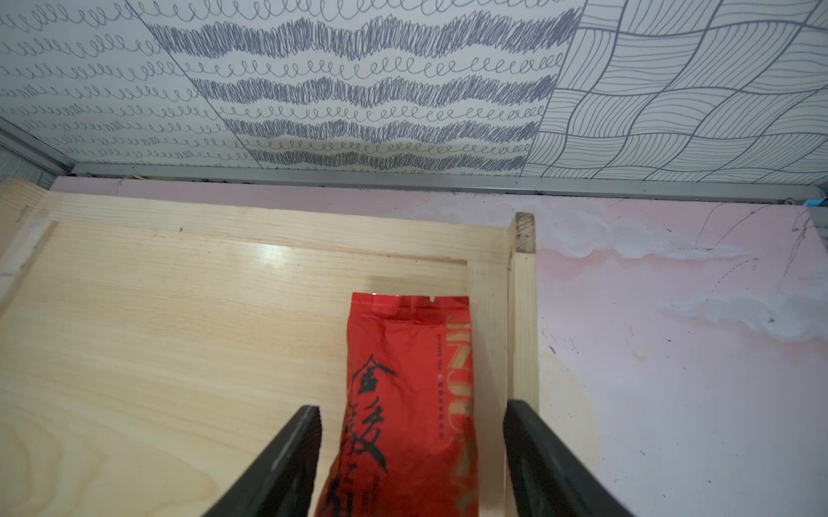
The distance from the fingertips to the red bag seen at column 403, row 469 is 0.016 meters.
